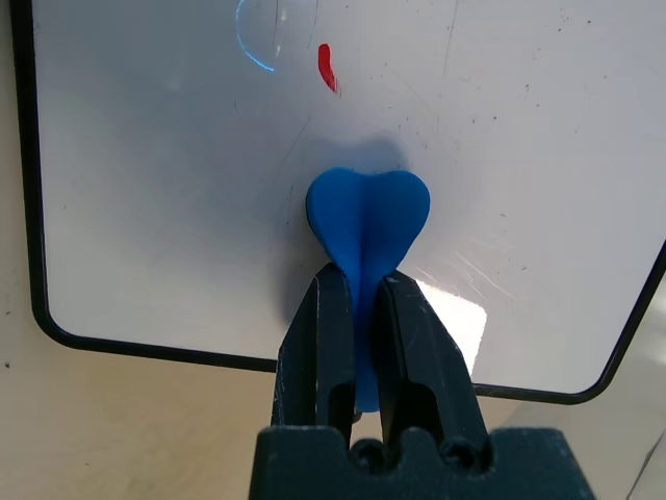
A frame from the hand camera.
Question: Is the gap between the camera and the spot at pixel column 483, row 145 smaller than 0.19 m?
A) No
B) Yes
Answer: B

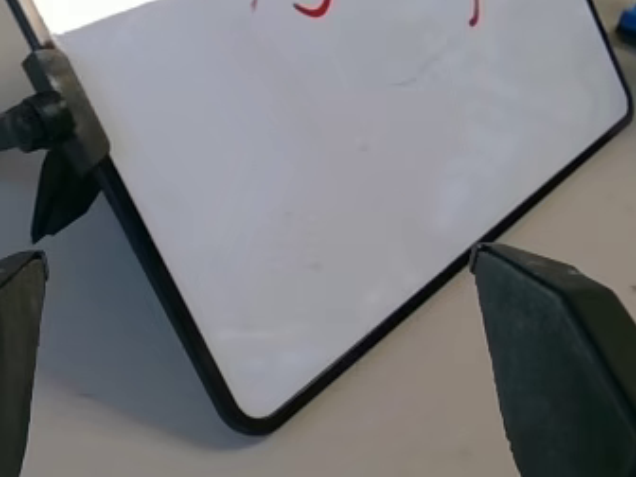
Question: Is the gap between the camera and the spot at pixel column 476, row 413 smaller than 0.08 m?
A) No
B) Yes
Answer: A

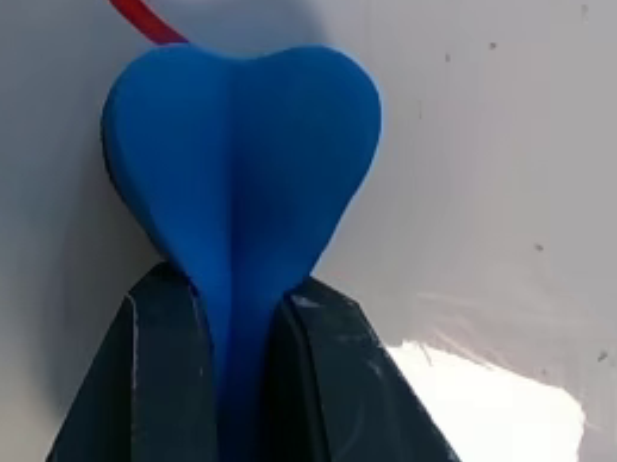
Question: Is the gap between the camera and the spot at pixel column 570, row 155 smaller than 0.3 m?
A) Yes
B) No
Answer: A

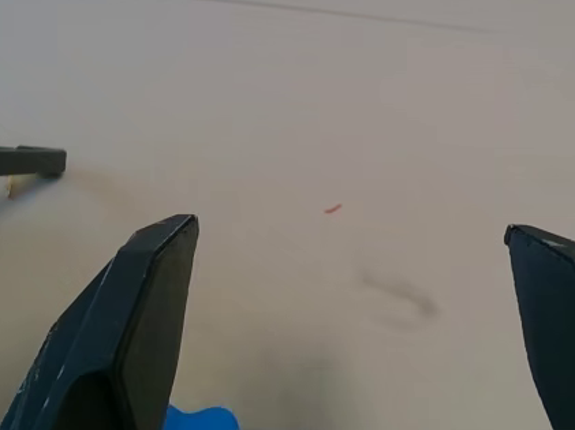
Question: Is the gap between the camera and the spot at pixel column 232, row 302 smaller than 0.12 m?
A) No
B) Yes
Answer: A

